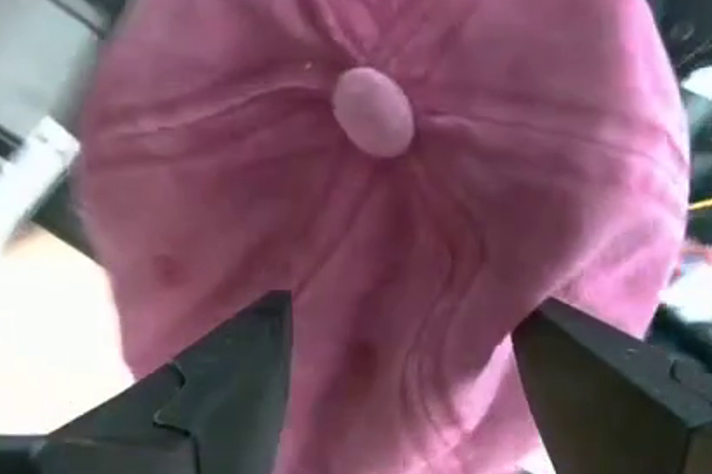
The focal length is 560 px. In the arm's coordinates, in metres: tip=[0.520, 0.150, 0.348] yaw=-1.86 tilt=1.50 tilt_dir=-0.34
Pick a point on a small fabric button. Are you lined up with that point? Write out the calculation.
Small fabric button: at (374, 110)
Spot straight below the gripper: (412, 310)
Gap right in the picture ≈ -0.025 m
Gap up in the picture ≈ 0.007 m
Picture right, in the arm's axes = (cos(yaw), sin(yaw)) = (cos(-1.86), sin(-1.86)) = (-0.285, -0.958)
Picture up, in the arm's axes = (-sin(yaw), cos(yaw)) = (0.958, -0.285)
Move = gap right × picture right + gap up × picture up = -0.025 × (-0.285, -0.958) + 0.007 × (0.958, -0.285) = (0.014, 0.022) m
New position = tip + move = (0.520, 0.150) + (0.014, 0.022) = (0.534, 0.172) m
Distance to move = √(0.014² + 0.022²) = 0.026 m
Lined up (within 0.02 m)? 0.026 ≥ 0.02, so no
